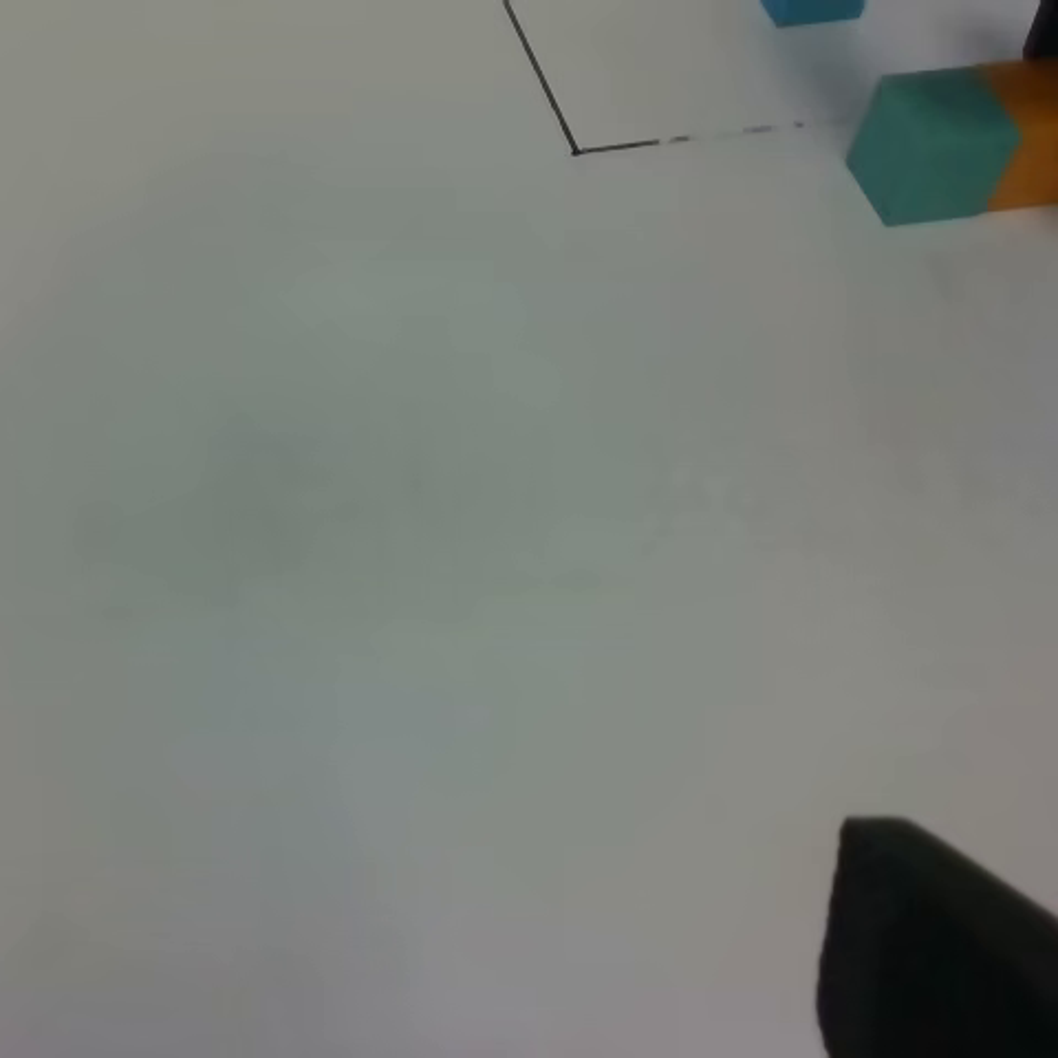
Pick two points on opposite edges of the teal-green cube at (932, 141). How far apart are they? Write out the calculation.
True span ≈ 5.5 cm
Edge pixels: (925, 73), (942, 218)
Span in the image = √((942 - 925)² + (218 - 73)²) = 146 px
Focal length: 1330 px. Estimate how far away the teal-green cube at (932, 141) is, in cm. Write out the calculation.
Depth = focal length · true span / span in the image = 1330 · 5.5 / 146 = 50.1 cm
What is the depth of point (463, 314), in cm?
48.6
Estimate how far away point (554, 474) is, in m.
0.445
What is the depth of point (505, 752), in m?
0.384
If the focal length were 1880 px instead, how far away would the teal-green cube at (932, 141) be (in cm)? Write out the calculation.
Depth = focal length · true span / span in the image = 1880 · 5.5 / 146 = 70.8 cm
